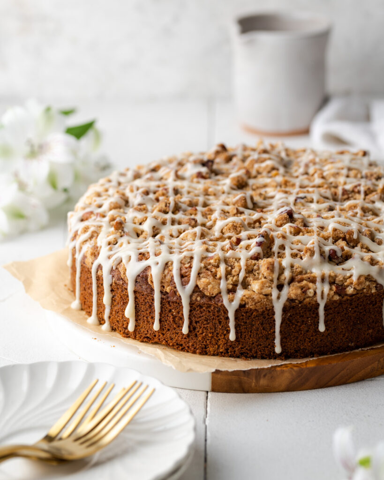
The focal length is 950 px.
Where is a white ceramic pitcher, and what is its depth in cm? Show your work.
Pixel: (280, 71)
Opposite edges: (272, 134), (285, 13)
Apparent size = √((285 - 272)² + (134 - 13)²) = 122 px
Physical size ≈ 12.5 cm
Depth = focal length · physical size / apparent size = 950 · 12.5 / 122 = 97.3 cm
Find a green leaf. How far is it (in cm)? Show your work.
Pixel: (80, 129)
Opposite edges: (66, 133), (95, 121)
Apparent size = √((95 - 66)² + (133 - 121)²) = 31 px
Physical size ≈ 2.8 cm
Depth = focal length · physical size / apparent size = 950 · 2.8 / 31 = 85.8 cm
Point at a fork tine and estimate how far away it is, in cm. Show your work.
Pixel: (121, 420)
Opposite edges: (88, 446), (154, 388)
Apparent size = √((154 - 88)² + (446 - 388)²) = 88 px
Physical size ≈ 4.9 cm
Depth = focal length · physical size / apparent size = 950 · 4.9 / 88 = 52.9 cm
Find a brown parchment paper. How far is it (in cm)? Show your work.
Pixel: (59, 301)
Opposite edges: (6, 265), (304, 361)
Apparent size = √((304 - 6)² + (361 - 265)²) = 313 px
Physical size ≈ 21.9 cm
Depth = focal length · physical size / apparent size = 950 · 21.9 / 313 = 66.5 cm
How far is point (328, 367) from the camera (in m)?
0.596
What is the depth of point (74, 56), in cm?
111.7
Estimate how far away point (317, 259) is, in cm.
59.4
